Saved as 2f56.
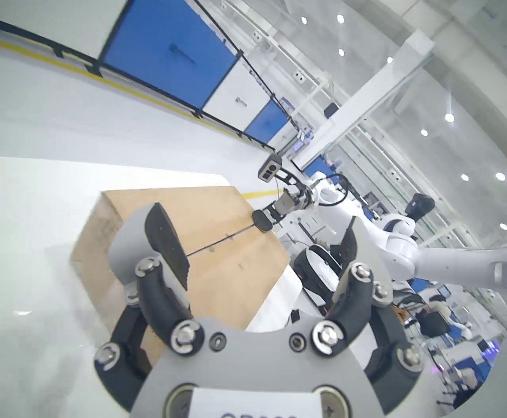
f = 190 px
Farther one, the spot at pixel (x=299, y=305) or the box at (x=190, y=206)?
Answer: The spot at pixel (x=299, y=305)
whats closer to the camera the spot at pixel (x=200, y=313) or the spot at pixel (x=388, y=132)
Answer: The spot at pixel (x=200, y=313)
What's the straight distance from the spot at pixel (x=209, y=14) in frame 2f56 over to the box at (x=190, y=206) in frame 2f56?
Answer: ~8.8 feet
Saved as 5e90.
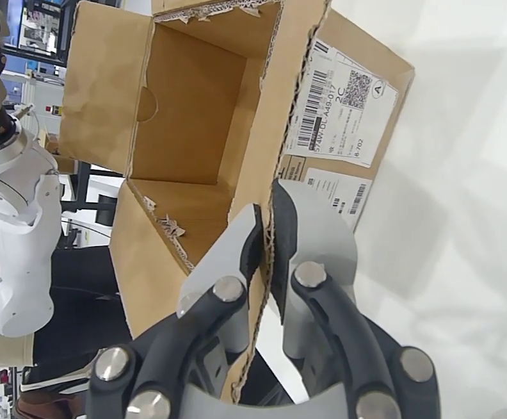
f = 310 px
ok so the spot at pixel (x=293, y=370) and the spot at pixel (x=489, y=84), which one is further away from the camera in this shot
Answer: The spot at pixel (x=293, y=370)
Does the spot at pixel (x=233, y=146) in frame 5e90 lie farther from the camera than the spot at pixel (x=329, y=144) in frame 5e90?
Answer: Yes
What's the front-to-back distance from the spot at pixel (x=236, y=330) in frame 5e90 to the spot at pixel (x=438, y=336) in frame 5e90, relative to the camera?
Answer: ~0.6 feet
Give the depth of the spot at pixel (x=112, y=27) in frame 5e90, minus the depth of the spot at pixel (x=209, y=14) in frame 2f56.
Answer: -4.9 feet
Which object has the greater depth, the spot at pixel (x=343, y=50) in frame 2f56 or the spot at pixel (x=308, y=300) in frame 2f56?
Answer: The spot at pixel (x=343, y=50) in frame 2f56
